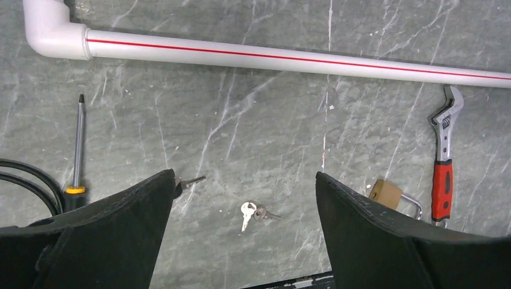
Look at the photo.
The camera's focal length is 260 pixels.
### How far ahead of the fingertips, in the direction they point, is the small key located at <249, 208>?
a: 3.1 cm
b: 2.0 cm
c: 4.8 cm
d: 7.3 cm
d: 7.3 cm

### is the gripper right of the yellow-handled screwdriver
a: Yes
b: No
a: Yes

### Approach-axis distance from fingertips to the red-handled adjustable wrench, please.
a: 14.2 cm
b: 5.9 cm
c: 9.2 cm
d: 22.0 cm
d: 22.0 cm

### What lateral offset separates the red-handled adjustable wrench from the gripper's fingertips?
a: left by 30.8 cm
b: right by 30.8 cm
b: right by 30.8 cm

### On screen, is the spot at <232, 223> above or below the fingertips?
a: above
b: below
b: below

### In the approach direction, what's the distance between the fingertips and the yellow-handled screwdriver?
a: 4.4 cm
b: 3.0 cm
a: 4.4 cm

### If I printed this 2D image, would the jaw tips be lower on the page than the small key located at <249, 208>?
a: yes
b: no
b: no

